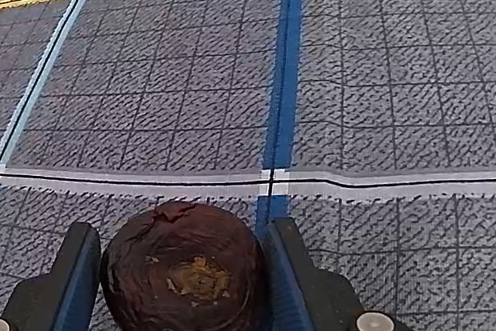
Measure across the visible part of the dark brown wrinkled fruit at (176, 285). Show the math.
Actual size ≈ 3.7 cm
Opposite edges: (112, 314), (260, 249)
Apparent size = sqrt((260 - 112)^2 + (314 - 249)^2) = 162 px
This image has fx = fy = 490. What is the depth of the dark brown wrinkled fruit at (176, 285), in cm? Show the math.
Distance = focal length * actual size / apparent size = 490 * 3.7 / 162 = 11.2 cm
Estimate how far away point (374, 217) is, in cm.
12.2
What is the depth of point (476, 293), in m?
0.100
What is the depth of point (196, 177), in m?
0.148
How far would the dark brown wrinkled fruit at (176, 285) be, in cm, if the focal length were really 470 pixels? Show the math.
Distance = focal length * actual size / apparent size = 470 * 3.7 / 162 = 10.7 cm
